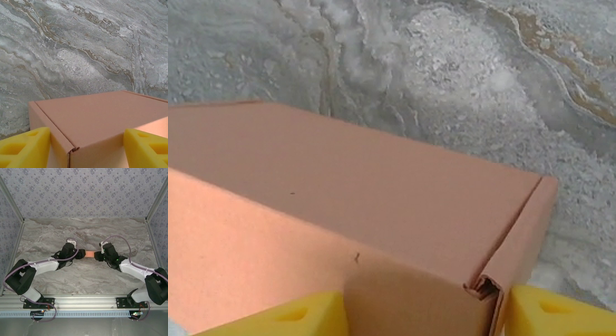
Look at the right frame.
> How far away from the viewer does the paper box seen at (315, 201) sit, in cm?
around 10.7 cm
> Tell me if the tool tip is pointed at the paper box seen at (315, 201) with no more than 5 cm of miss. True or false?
true
